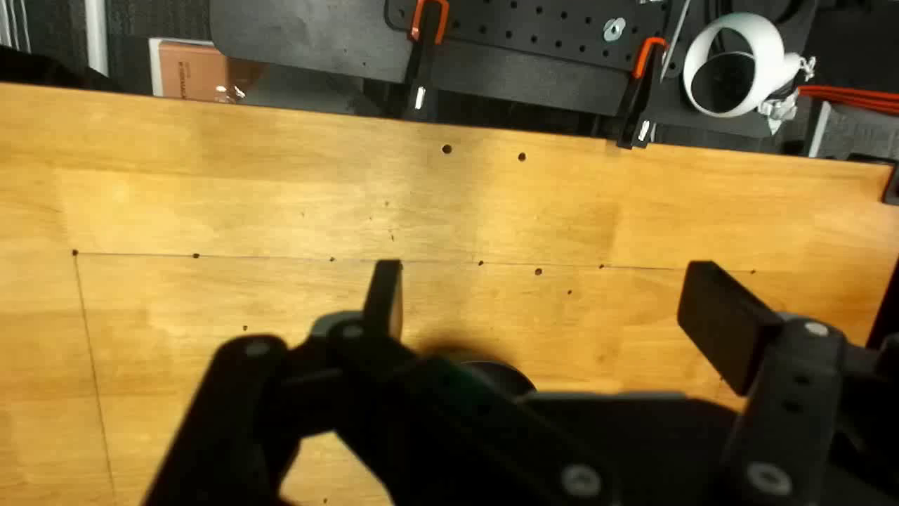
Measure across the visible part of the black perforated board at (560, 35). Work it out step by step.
Real size ≈ 24.3 cm
Endpoints: (446, 35), (664, 35)
Size in the image = 664 − 446 = 218 px
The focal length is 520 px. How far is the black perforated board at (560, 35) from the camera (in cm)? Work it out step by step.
Distance = focal length × real size / size in the image = 520 × 24.3 / 218 = 58.0 cm
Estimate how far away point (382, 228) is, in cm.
56.9
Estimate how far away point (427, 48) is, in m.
0.52
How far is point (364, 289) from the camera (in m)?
0.59
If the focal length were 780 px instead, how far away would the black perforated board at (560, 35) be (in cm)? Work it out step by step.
Distance = focal length × real size / size in the image = 780 × 24.3 / 218 = 86.9 cm
